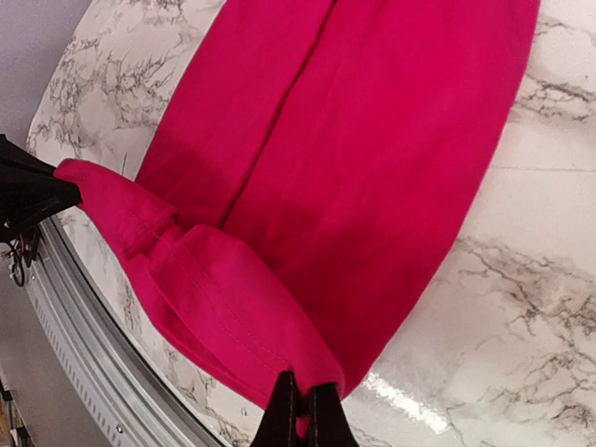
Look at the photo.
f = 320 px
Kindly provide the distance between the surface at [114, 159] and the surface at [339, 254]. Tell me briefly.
approx 253 mm
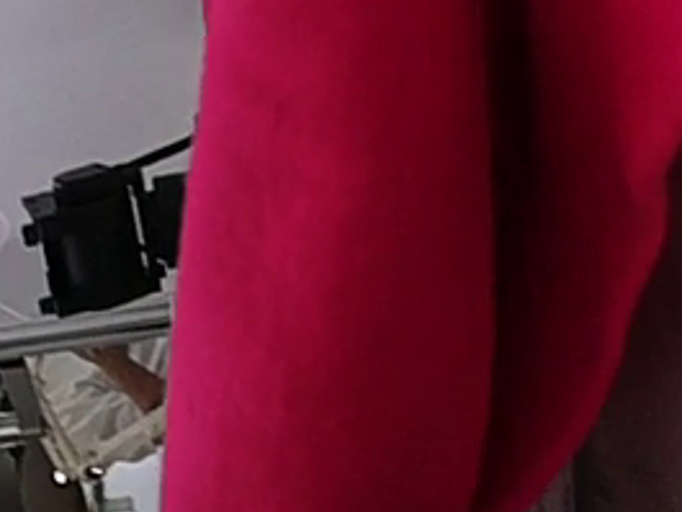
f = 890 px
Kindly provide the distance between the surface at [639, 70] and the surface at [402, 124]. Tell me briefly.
approx 20 mm
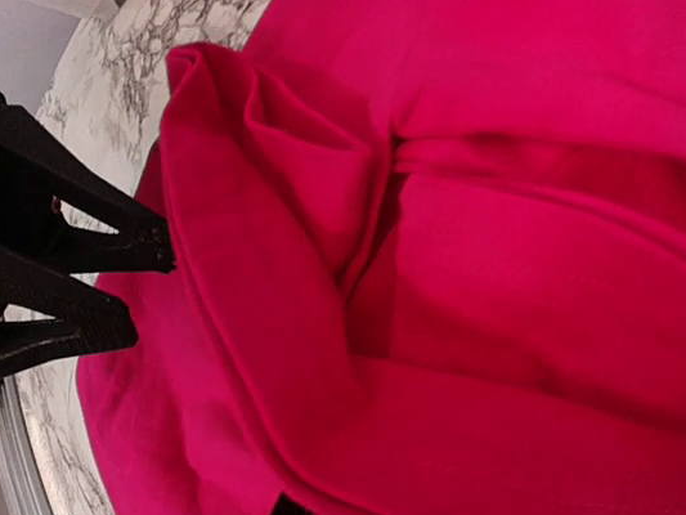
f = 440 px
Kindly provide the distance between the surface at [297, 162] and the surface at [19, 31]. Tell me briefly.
approx 589 mm
